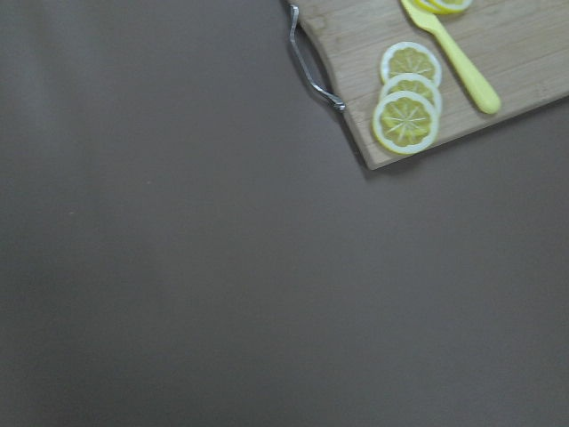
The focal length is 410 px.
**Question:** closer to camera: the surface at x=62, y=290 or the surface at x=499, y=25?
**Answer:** The surface at x=62, y=290.

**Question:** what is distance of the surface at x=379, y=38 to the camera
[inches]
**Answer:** 15.5 inches.

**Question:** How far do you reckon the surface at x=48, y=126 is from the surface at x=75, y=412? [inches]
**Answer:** 9.7 inches.

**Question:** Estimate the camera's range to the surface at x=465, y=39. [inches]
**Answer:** 15.8 inches.

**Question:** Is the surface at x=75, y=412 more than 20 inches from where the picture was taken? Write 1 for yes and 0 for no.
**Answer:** 0

